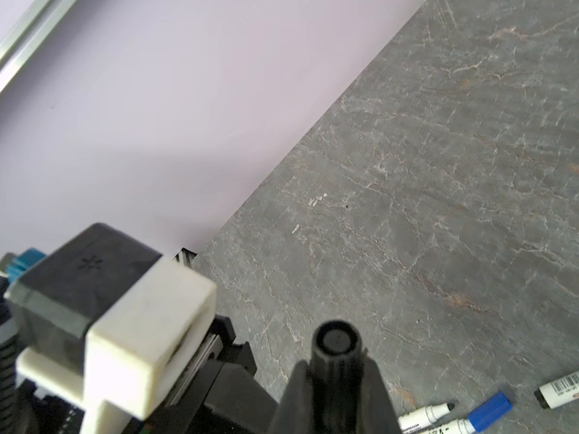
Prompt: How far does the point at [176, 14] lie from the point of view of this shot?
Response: Somewhere near 50.5 cm.

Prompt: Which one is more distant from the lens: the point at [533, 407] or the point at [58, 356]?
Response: The point at [533, 407] is further.

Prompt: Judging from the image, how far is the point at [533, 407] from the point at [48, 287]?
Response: Around 31.9 cm.

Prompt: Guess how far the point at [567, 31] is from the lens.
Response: 34.5 cm.

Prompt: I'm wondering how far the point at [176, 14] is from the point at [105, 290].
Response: Best guess: 52.1 cm.

